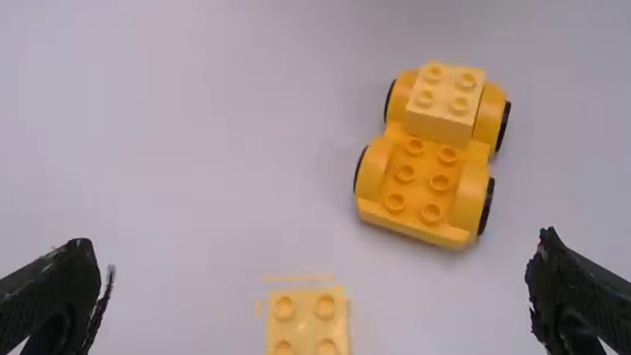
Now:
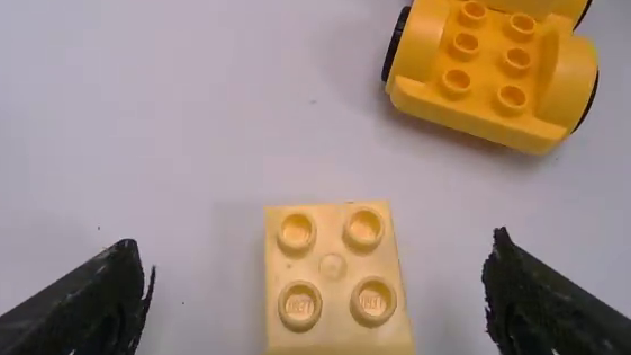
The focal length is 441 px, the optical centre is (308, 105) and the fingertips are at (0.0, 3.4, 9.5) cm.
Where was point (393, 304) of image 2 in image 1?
[339, 354]
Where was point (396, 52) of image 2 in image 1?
[357, 180]
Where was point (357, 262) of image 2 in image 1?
[319, 327]
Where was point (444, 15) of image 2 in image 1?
[388, 154]
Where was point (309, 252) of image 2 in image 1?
[292, 320]
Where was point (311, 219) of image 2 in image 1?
[293, 300]
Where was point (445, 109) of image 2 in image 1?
[390, 221]
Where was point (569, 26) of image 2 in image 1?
[488, 148]
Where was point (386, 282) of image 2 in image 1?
[335, 340]
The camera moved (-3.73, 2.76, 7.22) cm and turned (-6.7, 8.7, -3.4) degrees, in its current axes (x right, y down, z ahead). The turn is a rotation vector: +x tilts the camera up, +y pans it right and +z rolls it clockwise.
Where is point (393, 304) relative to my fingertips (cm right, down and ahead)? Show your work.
Same point in image 1: (339, 354)
Lens distortion: small
Corrected for the turn = (339, 354) rotated by (6.7, -8.7, 3.4) degrees = (259, 290)
Parallax in x = 259 - 393 = -134 px
Pixels from centre = 259 - 308 = -49 px
Depth = (focal length * move right - pixels from centre * move ahead) / parallax = (441 * (-3.73) - (-49) * 7.22) / (-134) = (-1644.93 - (-353.78)) / (-134) = -1291.15 / (-134) = 9.6 cm
Right of the camera = (x - centre x) * depth / focal length = (393 - 308) * 9.6 / 441 = 1.9 cm
Down from the camera = (y - centre y) * depth / focal length = (304 - 105) * 9.6 / 441 = 4.3 cm
From the fingertips = (right, down, depth) - fingertips = (1.9, 4.3, 9.6) - (0.0, 3.4, 9.5) = (1.9, 0.9, 0.1) cm
Would closing now pinch that exact spot? yes
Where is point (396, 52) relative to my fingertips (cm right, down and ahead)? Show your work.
Same point in image 1: (357, 180)
Lens distortion: small
Corrected for the turn = (357, 180) rotated by (6.7, -8.7, 3.4) degrees = (287, 128)
Parallax in x = 287 - 396 = -109 px
Pixels from centre = 287 - 308 = -21 px
Depth = (focal length * move right - pixels from centre * move ahead) / parallax = (441 * (-3.73) - (-21) * 7.22) / (-109) = (-1644.93 - (-151.62)) / (-109) = -1493.31 / (-109) = 13.7 cm
Right of the camera = (x - centre x) * depth / focal length = (396 - 308) * 13.7 / 441 = 2.7 cm
Down from the camera = (y - centre y) * depth / focal length = (52 - 105) * 13.7 / 441 = -1.6 cm
From the fingertips = (right, down, depth) - fingertips = (2.7, -1.6, 13.7) - (0.0, 3.4, 9.5) = (2.7, -5.0, 4.2) cm
Would closing now pinch that exact spot? no
